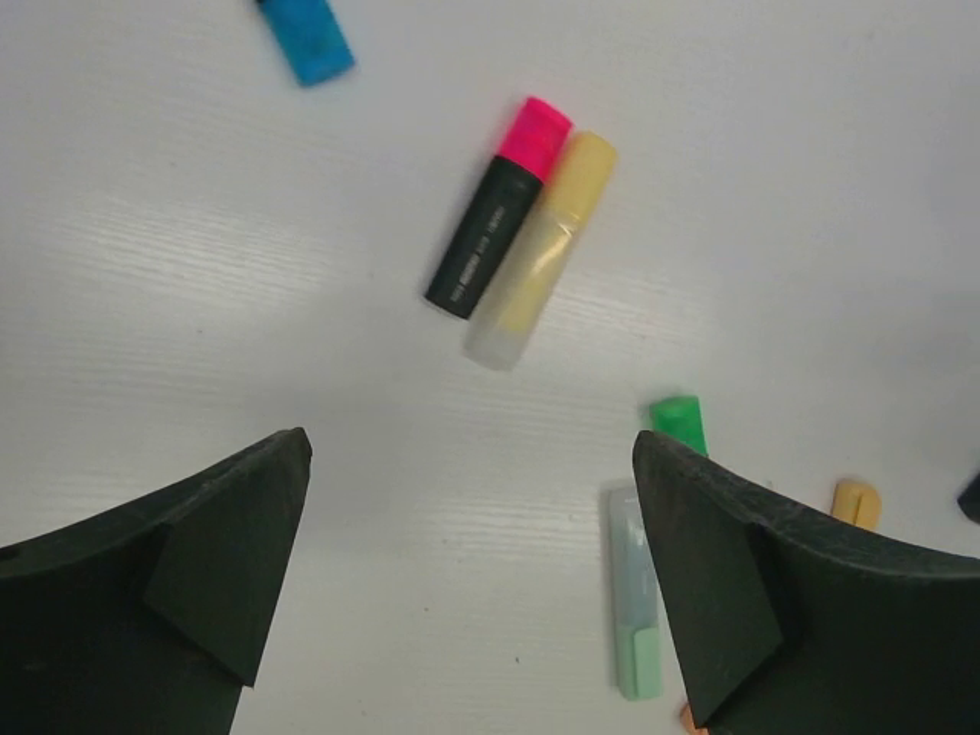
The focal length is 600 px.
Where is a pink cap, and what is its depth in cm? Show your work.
Pixel: (536, 124)
Edges: (520, 168), (554, 108)
Span in pixels = √((554 - 520)² + (168 - 108)²) = 69 px
True span ≈ 3.2 cm
Distance = focal length × true span / span in pixels = 600 × 3.2 / 69 = 27.8 cm
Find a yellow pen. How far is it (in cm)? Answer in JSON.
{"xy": [544, 253], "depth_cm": 27.8}
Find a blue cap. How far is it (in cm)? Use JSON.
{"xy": [307, 34], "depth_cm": 24.3}
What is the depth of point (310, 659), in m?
0.282
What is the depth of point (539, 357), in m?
0.297
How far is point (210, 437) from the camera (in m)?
0.260
